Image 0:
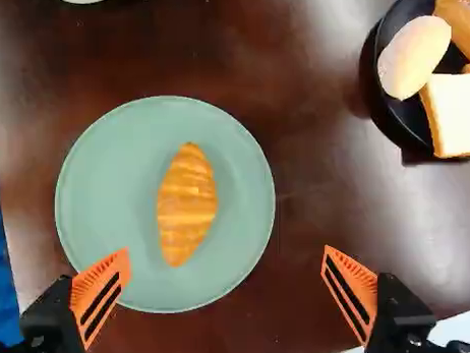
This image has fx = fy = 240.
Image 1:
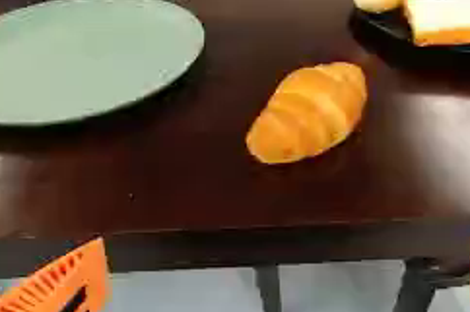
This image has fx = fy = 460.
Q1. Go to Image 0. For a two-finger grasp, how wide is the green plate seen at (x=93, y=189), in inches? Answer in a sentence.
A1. The breadth of the green plate seen at (x=93, y=189) is about 10.2 in.

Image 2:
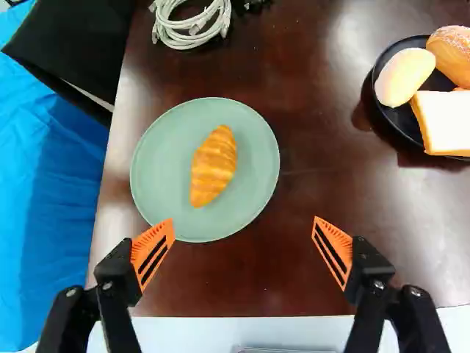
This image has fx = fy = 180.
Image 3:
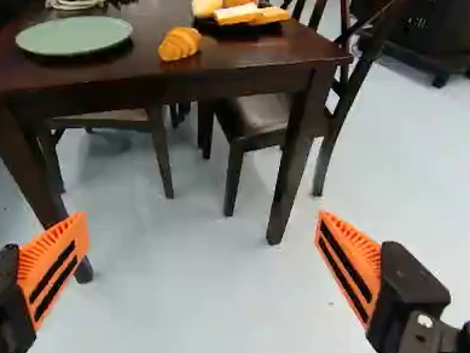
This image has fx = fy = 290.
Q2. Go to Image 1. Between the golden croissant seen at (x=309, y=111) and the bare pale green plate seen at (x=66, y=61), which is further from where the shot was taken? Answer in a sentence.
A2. When the bare pale green plate seen at (x=66, y=61) and the golden croissant seen at (x=309, y=111) are compared by camera distance, the farther is the bare pale green plate.

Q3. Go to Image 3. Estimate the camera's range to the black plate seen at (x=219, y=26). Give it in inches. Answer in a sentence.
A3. The estimated depth of the black plate seen at (x=219, y=26) from the camera is 29.3 in.

